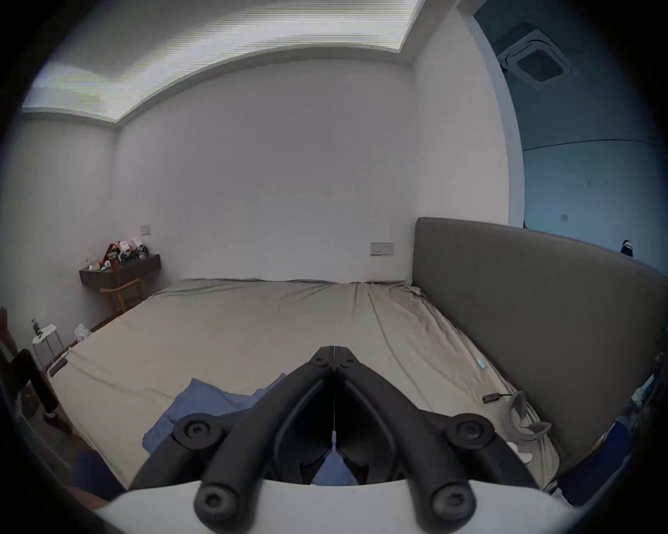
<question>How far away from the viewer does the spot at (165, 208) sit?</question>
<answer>128.6 centimeters.</answer>
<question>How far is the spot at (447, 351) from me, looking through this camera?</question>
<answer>66.2 centimeters.</answer>
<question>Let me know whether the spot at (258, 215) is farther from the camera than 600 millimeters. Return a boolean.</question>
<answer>True</answer>
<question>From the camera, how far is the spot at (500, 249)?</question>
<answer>53.5 centimeters.</answer>
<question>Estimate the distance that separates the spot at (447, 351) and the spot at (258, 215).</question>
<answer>140.3 centimeters.</answer>
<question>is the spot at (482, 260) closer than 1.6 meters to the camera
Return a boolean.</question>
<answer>True</answer>
